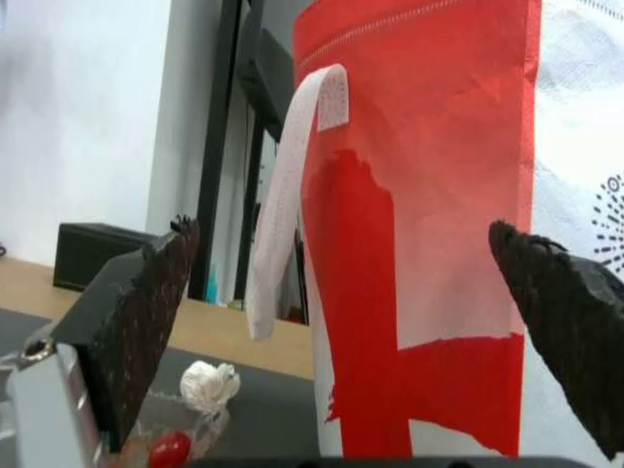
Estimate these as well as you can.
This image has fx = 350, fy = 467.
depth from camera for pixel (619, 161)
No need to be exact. approx. 13 cm
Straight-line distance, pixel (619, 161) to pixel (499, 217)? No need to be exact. approx. 5 cm
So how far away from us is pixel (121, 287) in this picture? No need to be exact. approx. 8 cm
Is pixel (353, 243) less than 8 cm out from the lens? no
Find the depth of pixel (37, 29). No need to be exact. approx. 78 cm
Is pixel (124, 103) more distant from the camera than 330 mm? yes
